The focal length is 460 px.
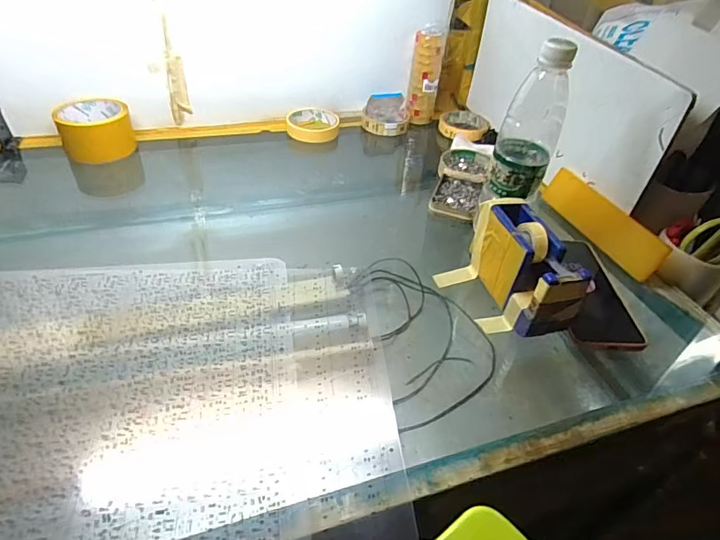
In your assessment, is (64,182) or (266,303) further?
(64,182)

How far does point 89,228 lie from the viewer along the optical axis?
0.798 meters

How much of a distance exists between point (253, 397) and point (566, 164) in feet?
1.764

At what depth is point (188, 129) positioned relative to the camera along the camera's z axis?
0.750m

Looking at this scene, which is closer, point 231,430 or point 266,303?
point 231,430

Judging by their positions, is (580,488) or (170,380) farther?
(580,488)

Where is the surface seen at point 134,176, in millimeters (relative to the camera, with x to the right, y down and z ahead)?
(-357, -148, 734)

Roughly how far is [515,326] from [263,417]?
0.257 meters

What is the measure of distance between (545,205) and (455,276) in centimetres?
22.8

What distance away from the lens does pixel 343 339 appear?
438 mm

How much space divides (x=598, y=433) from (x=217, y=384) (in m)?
0.324

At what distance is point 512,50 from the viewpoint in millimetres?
734

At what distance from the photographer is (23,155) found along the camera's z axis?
27.25 inches

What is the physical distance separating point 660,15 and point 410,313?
506mm

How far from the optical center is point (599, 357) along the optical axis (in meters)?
0.667

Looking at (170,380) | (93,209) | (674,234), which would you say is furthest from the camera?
(93,209)

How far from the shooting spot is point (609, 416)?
40.5 centimetres

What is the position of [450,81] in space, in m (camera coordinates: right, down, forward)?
(0.173, -0.361, 0.889)

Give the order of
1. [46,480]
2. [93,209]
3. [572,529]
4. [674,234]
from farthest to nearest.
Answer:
[93,209] → [572,529] → [674,234] → [46,480]

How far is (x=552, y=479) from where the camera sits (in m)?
0.717

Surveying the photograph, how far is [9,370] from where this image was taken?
38.5 cm

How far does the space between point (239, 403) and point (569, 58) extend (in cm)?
44.0

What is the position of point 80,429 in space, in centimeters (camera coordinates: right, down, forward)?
(-21.1, 12.1, 35.1)
